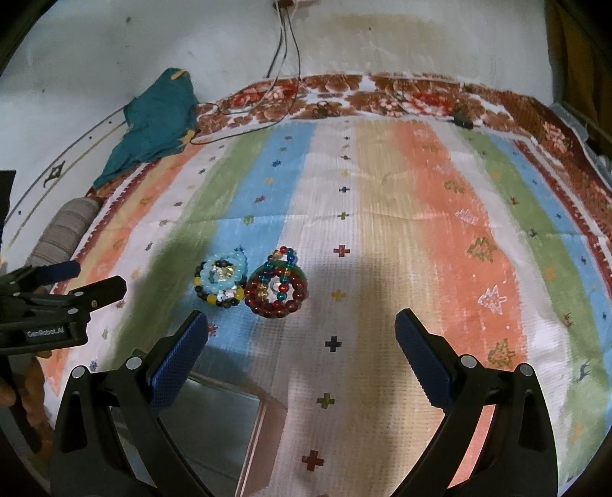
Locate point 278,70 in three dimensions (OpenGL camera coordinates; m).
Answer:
(-0.109, 0.716, -0.735)

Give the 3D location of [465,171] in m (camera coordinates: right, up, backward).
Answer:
(0.306, 0.150, -0.355)

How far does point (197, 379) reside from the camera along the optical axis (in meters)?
0.145

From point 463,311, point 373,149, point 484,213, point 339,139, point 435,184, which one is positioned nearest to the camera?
point 463,311

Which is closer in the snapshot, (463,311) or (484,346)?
(484,346)

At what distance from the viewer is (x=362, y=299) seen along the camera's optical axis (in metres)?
0.238

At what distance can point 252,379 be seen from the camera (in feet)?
0.660

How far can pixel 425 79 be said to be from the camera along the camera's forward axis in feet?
2.028

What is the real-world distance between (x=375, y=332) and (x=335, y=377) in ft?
0.190

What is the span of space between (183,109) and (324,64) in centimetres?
58.4

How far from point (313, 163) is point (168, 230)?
0.298m

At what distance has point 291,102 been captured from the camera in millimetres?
700

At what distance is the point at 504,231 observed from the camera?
256 millimetres

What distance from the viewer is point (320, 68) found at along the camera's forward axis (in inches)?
27.89

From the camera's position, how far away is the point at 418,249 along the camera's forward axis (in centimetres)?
26.3

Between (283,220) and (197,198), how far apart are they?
0.687ft

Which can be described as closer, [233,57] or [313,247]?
[313,247]

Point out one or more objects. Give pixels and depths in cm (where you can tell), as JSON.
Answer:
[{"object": "shallow metal tray", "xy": [214, 424]}, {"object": "striped cover", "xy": [421, 229], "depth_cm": 28.0}]
